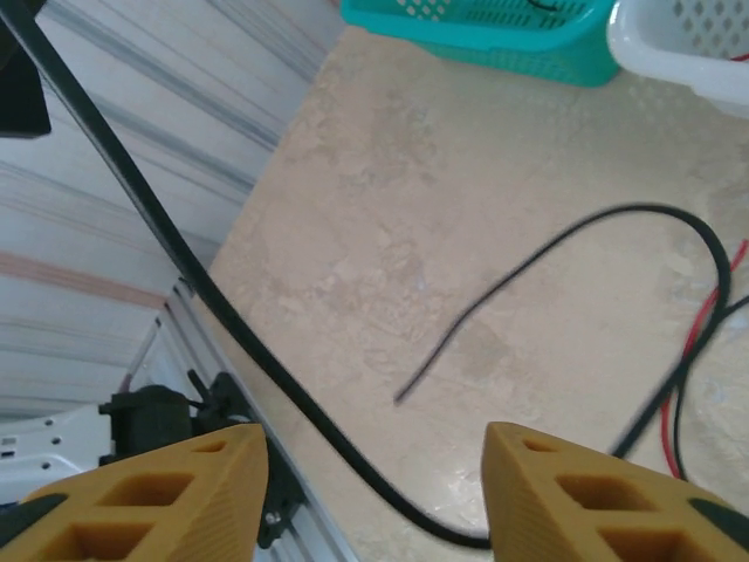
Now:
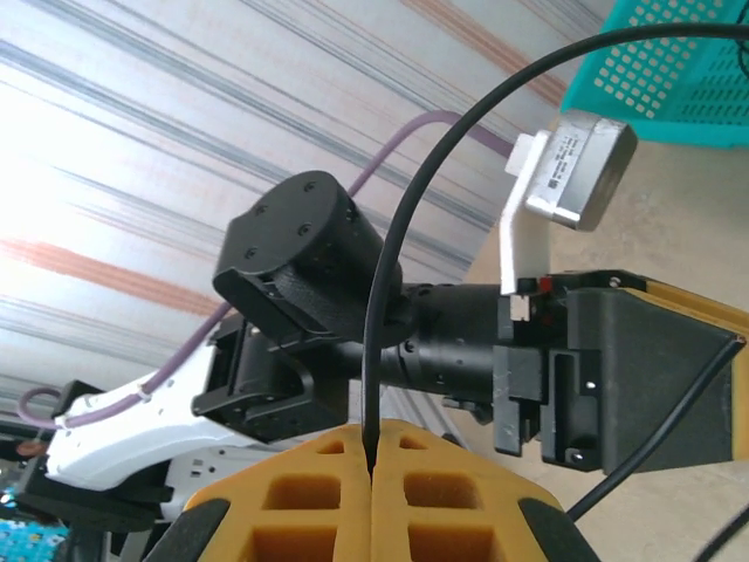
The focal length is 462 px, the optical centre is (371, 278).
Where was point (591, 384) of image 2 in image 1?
moved
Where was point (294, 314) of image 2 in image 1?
moved
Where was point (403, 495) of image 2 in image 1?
on the gripper
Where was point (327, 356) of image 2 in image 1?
moved
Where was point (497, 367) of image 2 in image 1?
moved
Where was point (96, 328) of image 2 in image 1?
out of view
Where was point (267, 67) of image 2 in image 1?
out of view
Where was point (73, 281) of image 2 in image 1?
out of view
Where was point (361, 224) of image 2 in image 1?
moved
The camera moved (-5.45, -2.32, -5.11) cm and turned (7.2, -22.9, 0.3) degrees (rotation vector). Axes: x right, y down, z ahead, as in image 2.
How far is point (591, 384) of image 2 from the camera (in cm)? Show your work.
Match in image 1: it moved, so can't triangulate
Estimated depth ≈ 15.1 cm
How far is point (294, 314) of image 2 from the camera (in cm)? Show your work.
Match in image 1: it moved, so can't triangulate
Estimated depth ≈ 20.1 cm
